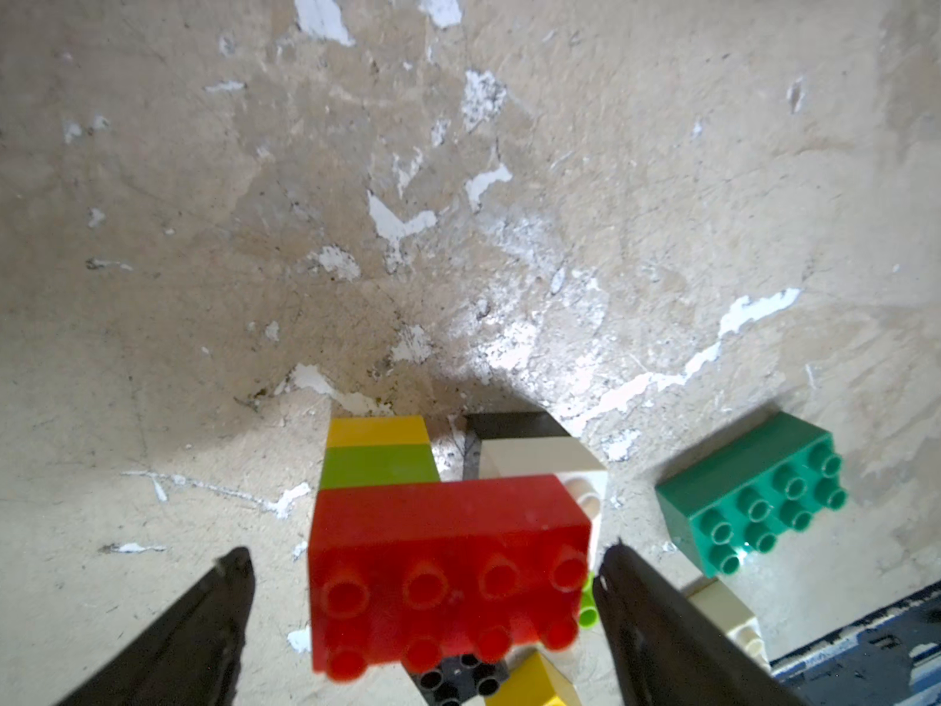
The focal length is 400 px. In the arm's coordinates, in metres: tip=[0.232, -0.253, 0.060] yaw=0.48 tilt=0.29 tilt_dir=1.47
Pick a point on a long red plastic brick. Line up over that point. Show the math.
Long red plastic brick: pixel (450, 538)
Going straight down, the gripper lands at: (436, 569)
Error right in the image ≈ 0.002 m
Error up in the image ≈ 0.015 m
Image right, in the arm's axes = (cos(yaw), sin(yaw)) = (cos(0.48), sin(0.48)) = (0.887, 0.462)
Image up, in the arm's axes = (-sin(yaw), cos(yaw)) = (-0.462, 0.887)
Move = error right × image right + error up × image up = 0.002 × (0.887, 0.462) + 0.015 × (-0.462, 0.887) = (-0.005, 0.014) m
Goal = tip + move = (0.232, -0.253) + (-0.005, 0.014) = (0.227, -0.239) m
Length of the move = √((-0.005)² + 0.014²) = 0.015 m
Already lined up (within 0.02 m)? 0.015 < 0.02, so yes
